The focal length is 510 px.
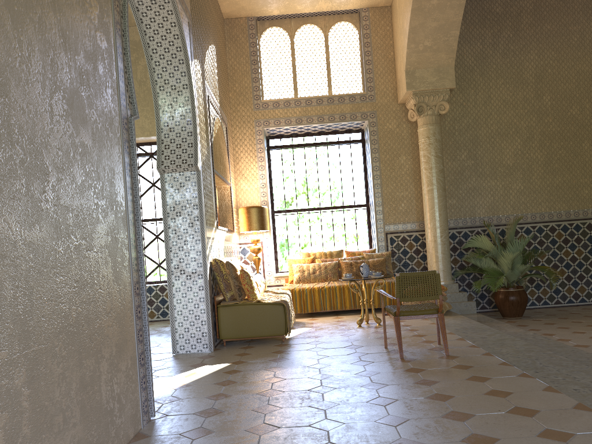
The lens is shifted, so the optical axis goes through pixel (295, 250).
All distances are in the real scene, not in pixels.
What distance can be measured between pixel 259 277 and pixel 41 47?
7.72m

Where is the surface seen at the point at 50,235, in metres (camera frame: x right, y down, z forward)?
(-1.65, -0.10, 3.44)

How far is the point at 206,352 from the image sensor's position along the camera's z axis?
8752 mm

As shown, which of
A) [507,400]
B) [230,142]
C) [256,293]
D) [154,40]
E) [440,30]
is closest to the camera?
[507,400]

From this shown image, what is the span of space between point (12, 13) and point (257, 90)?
36.0 feet

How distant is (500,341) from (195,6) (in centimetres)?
798

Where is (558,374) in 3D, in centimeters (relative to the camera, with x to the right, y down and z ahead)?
(300, 141, 585)

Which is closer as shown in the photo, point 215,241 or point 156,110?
point 156,110

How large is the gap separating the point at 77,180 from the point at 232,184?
9.15 m

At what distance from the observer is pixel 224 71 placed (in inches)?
511

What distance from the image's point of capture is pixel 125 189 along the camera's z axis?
16.4ft

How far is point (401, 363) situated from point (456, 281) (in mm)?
7344

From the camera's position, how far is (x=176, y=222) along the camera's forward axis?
874 cm

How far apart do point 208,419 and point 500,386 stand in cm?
312

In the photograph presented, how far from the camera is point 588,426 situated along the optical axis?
4.22m

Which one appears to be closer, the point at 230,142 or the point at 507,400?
the point at 507,400

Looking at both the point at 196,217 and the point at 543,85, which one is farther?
the point at 543,85

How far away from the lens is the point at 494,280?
1143 centimetres

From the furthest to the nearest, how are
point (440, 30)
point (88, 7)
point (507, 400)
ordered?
point (440, 30) → point (507, 400) → point (88, 7)

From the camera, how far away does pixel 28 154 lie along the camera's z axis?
3.23 metres

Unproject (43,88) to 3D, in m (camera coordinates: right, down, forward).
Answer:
(-1.72, -1.10, 3.48)

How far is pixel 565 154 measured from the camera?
13615 millimetres

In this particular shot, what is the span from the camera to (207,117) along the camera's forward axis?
997 cm
